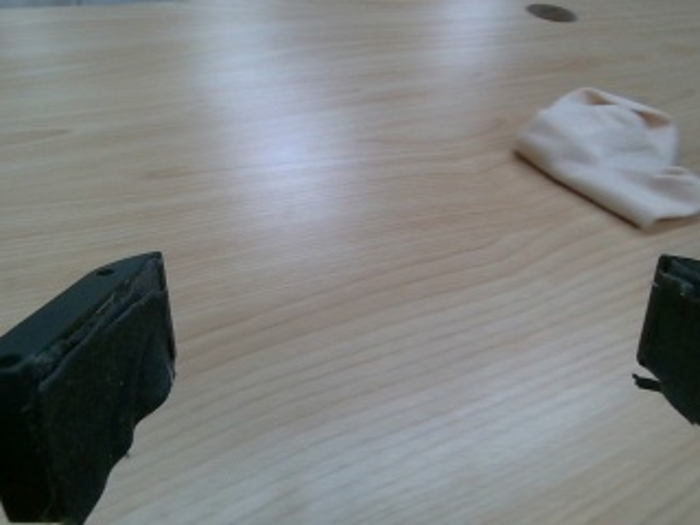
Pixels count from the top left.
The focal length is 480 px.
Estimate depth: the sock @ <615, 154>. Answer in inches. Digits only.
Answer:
10.3
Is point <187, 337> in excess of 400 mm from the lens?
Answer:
No.
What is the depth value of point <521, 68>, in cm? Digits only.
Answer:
36.0
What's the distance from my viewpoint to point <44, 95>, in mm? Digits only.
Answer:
281
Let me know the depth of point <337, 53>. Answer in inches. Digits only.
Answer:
13.9
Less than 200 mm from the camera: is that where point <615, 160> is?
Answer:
No.
